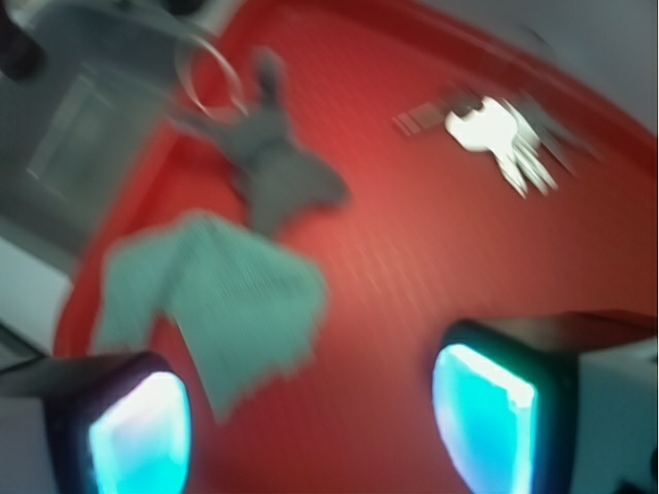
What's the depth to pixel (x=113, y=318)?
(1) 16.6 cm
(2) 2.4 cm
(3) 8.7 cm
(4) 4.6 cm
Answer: 1
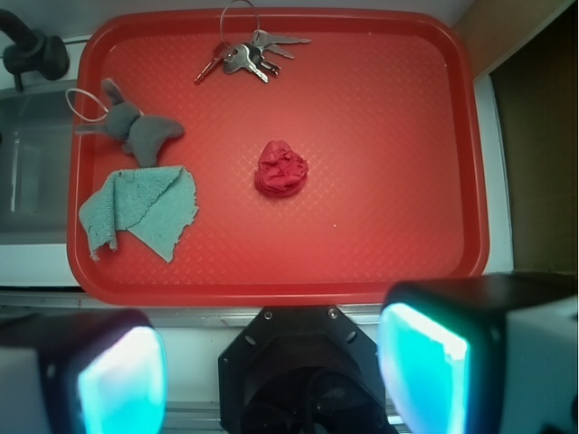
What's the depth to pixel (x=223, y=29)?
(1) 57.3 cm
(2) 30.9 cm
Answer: 2
